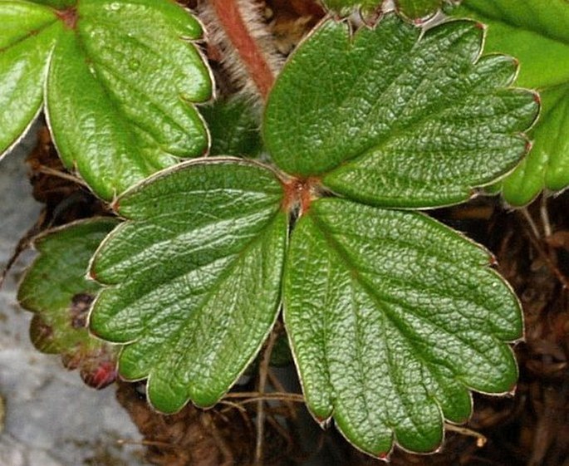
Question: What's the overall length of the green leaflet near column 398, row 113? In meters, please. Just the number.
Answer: 0.028

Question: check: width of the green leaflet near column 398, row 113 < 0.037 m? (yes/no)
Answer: Yes.

